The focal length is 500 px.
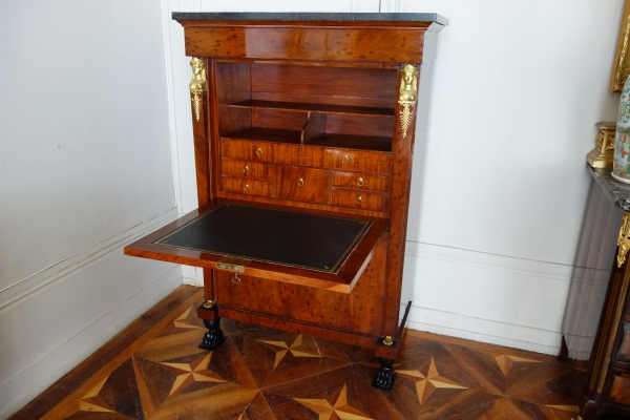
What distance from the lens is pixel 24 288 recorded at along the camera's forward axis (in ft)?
6.91

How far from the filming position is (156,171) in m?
2.86

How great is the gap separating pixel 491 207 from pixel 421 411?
1030mm

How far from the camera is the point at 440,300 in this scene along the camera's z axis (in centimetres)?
270

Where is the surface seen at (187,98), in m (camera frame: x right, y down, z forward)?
(-0.73, -0.64, 2.83)

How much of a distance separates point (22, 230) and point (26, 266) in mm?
161

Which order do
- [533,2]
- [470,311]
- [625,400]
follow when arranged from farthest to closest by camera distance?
[470,311] > [533,2] > [625,400]

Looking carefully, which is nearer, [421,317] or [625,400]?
[625,400]

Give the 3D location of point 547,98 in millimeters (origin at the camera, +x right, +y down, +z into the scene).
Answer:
(1054, -507, 2250)

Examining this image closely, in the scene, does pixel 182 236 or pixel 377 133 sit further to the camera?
pixel 377 133

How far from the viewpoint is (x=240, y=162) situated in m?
2.29

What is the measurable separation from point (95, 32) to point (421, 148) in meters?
1.62

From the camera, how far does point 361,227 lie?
6.56 feet

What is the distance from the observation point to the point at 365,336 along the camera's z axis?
231 cm

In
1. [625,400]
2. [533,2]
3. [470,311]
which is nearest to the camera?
[625,400]

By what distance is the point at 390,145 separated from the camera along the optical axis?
2.23 m

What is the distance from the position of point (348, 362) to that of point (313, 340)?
9.9 inches

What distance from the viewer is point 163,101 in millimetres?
2838

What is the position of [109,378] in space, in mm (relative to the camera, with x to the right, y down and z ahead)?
(-953, 782, 2305)

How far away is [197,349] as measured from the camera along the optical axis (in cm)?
253

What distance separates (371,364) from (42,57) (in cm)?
202

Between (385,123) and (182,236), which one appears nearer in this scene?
(182,236)

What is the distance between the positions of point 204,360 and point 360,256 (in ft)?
3.81
